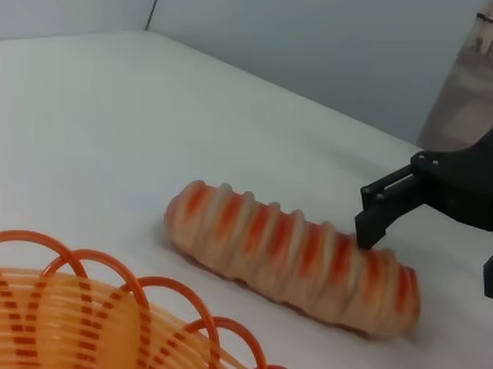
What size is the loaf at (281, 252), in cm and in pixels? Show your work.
Physical size ≈ 15.1 cm
Endpoints: (170, 203), (418, 314)
Size in pixels = sqrt((418 - 170)^2 + (314 - 203)^2) = 272 px
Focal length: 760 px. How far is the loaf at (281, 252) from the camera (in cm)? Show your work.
Distance = focal length * physical size / size in pixels = 760 * 15.1 / 272 = 42.2 cm
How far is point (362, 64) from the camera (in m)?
0.961
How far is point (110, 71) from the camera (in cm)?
74.7
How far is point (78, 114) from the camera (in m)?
0.613
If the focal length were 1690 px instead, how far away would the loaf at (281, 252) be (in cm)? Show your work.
Distance = focal length * physical size / size in pixels = 1690 * 15.1 / 272 = 93.8 cm
